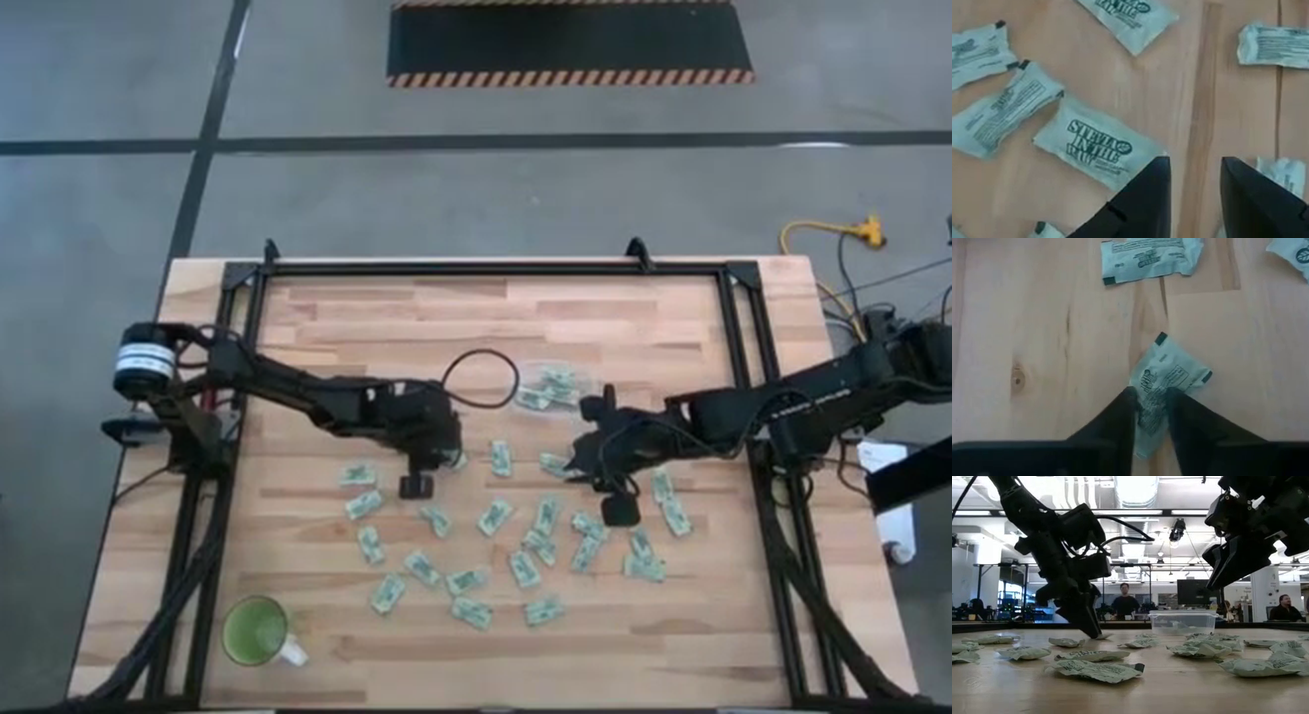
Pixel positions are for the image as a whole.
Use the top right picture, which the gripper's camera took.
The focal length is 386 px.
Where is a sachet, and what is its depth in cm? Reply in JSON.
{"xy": [1096, 143], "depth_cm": 18.5}
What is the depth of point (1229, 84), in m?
0.206
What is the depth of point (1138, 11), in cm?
21.7
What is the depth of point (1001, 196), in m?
0.179
